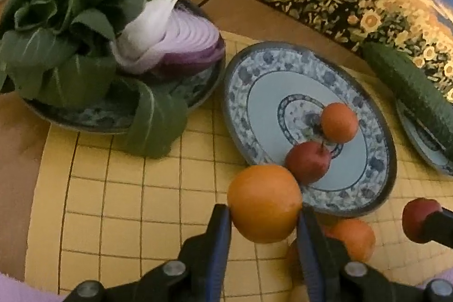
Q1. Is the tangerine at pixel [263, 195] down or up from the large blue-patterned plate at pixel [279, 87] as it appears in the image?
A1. down

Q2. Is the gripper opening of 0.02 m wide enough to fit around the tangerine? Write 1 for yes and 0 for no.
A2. 0

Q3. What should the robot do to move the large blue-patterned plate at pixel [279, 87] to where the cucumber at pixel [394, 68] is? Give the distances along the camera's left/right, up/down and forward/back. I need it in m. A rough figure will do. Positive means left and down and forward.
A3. (-0.14, -0.04, 0.04)

